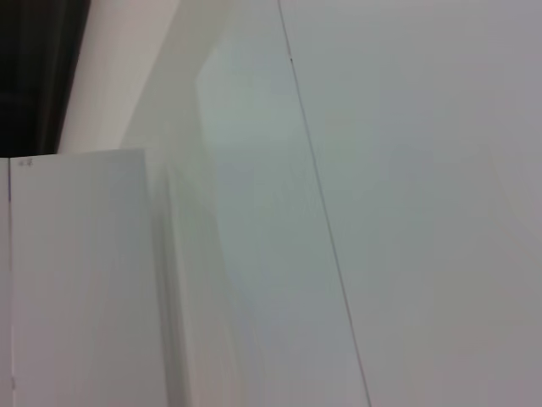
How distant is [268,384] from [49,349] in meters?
0.639

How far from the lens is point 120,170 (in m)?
1.328

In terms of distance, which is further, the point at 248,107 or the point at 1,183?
the point at 1,183

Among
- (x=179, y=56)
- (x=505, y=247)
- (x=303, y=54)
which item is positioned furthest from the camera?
(x=179, y=56)

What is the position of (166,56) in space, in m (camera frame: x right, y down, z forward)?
(-0.248, -0.335, 1.162)

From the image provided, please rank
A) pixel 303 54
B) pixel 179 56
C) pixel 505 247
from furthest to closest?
pixel 179 56 → pixel 303 54 → pixel 505 247

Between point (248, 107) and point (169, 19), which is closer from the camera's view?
point (248, 107)

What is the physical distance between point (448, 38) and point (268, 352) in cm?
53.1

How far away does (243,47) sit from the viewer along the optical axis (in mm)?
840

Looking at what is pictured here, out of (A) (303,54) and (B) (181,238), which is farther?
(B) (181,238)

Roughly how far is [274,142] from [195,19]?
397 mm

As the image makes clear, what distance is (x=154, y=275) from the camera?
124.1 cm

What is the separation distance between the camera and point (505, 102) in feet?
1.463

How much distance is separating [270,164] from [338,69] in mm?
200

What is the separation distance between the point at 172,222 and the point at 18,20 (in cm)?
177.6

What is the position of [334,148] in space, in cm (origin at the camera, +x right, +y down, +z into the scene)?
(7.4, -7.1, 64.6)

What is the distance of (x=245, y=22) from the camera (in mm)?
835

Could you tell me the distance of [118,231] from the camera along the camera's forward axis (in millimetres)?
1281

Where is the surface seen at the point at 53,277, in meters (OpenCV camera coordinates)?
(-0.534, 0.174, 1.240)

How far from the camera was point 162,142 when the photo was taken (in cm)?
120.9

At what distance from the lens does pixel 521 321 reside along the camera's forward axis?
0.439 metres

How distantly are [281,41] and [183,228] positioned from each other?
51.5 centimetres

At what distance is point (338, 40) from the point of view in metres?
0.634
